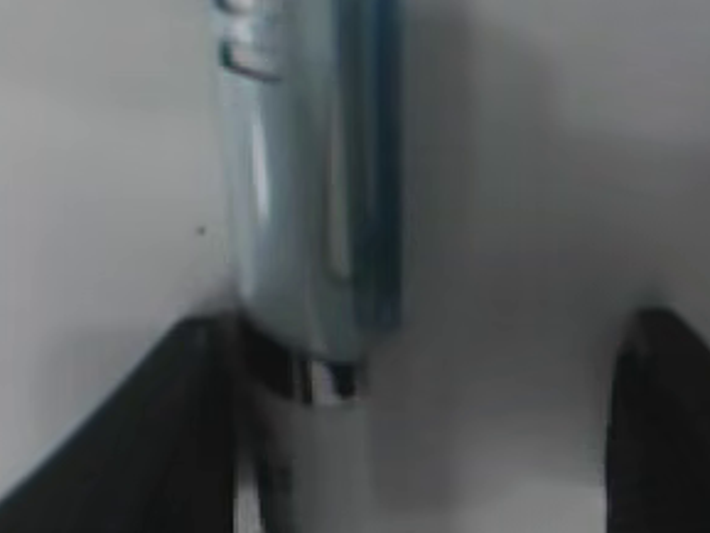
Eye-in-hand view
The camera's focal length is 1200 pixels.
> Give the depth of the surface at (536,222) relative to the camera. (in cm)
11
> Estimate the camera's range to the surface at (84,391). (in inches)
5
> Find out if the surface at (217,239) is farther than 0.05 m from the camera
Yes.
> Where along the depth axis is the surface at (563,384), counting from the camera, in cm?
12
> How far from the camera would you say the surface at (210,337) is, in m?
0.12
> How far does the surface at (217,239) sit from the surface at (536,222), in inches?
1
